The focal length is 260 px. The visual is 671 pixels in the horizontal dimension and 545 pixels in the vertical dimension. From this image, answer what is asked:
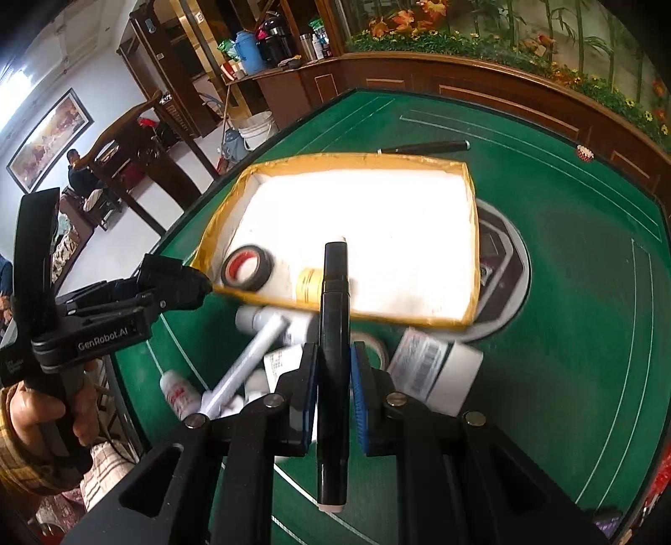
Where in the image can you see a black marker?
(333,335)

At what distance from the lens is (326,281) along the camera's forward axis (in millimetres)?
136

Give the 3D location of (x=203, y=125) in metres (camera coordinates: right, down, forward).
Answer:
(-1.898, -2.254, 2.861)

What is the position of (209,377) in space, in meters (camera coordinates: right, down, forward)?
(-0.134, 0.102, 0.237)

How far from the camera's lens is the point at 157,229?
72.7 centimetres

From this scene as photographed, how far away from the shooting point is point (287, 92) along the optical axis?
1237mm

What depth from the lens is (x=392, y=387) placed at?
88 millimetres

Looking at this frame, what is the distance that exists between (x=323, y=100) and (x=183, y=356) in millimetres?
1516

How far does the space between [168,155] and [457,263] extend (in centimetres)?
99.2

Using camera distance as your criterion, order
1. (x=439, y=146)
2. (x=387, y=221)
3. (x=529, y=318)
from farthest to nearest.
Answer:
1. (x=439, y=146)
2. (x=387, y=221)
3. (x=529, y=318)

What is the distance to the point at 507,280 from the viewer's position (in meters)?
0.209

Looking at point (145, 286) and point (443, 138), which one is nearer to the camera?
point (145, 286)

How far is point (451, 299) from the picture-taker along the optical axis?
0.212 m

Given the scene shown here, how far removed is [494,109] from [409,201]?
36.6 centimetres

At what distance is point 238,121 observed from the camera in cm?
188.1

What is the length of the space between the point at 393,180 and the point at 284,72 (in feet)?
4.595

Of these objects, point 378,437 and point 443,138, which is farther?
point 443,138

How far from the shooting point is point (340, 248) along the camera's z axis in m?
0.145
